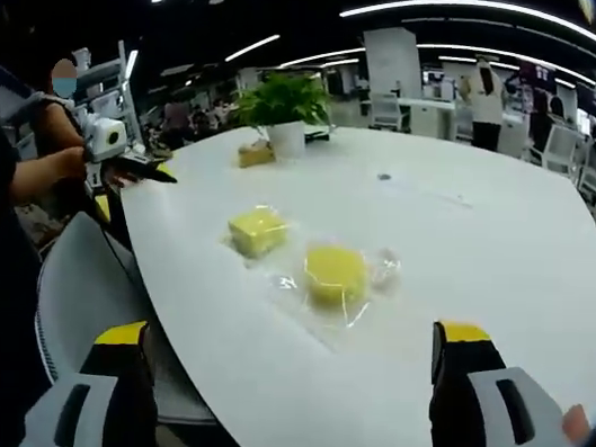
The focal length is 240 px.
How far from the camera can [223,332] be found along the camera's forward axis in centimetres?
26.4

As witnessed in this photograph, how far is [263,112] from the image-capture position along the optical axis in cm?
79.5

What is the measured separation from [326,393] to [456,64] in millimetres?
6372

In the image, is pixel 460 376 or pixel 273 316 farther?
pixel 273 316

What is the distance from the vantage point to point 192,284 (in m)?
0.35

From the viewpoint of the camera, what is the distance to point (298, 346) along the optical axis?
240 mm

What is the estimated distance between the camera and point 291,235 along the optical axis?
0.43 m

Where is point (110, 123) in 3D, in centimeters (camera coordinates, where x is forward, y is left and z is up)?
(27.6, 30.6, 16.5)

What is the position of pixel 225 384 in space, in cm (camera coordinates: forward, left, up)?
(20.3, 7.5, -17.2)

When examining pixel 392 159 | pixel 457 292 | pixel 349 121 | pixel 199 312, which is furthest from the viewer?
pixel 349 121

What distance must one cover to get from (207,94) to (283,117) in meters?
5.15

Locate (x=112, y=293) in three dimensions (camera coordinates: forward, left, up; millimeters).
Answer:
(302, 316, -120)

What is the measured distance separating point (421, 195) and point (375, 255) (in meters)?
0.24

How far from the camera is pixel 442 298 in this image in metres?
0.25

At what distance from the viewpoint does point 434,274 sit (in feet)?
0.96

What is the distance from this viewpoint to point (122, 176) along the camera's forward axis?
1.130 ft

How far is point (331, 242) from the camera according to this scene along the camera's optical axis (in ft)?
1.29

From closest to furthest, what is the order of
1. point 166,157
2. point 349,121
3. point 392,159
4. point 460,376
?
point 460,376 < point 392,159 < point 166,157 < point 349,121

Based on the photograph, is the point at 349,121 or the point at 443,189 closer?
the point at 443,189

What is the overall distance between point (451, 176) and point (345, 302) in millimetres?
514

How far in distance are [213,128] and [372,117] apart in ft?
11.40

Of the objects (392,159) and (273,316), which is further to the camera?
(392,159)

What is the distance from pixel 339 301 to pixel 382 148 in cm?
72.8
